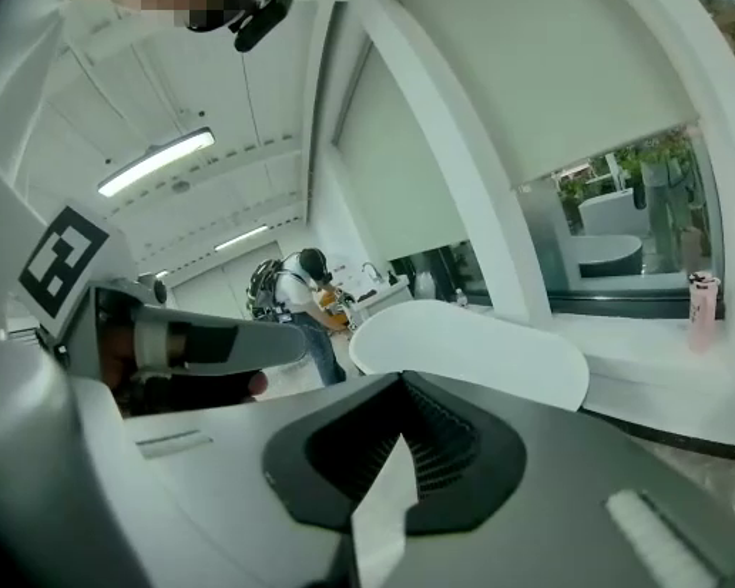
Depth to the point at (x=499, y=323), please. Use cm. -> Maybe 95.8 cm.
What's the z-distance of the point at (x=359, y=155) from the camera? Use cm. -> That's 190.6 cm.
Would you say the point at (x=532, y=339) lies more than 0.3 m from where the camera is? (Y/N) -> Y
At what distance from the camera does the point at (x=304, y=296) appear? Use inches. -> Its depth is about 64.9 in.
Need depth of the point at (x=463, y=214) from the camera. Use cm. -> Looks like 92.0 cm.
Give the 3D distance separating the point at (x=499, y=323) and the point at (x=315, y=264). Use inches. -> They're about 49.0 in apart.
